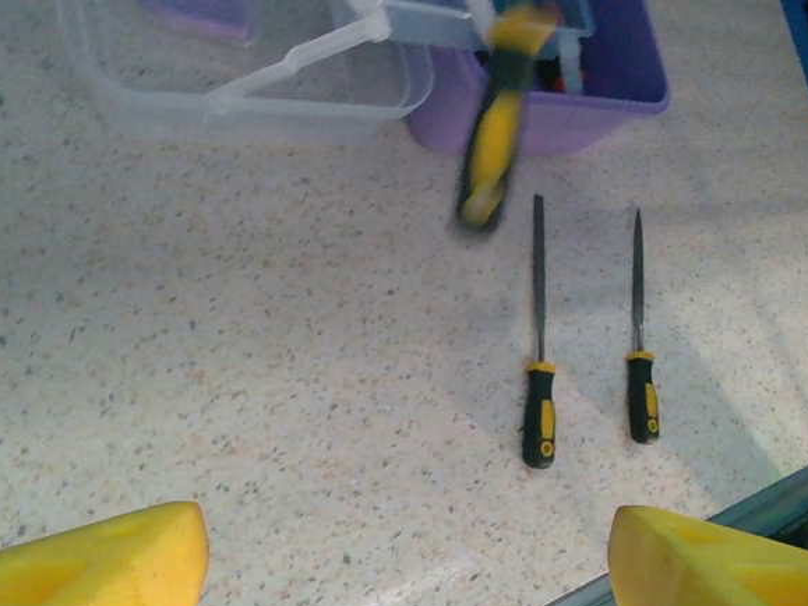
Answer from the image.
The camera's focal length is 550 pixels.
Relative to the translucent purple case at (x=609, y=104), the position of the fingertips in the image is lower.
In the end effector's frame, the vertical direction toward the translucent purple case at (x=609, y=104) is up.
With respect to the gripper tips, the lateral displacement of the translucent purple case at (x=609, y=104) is 0.11 m to the right.
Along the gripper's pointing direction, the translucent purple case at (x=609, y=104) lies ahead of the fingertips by 0.26 m.
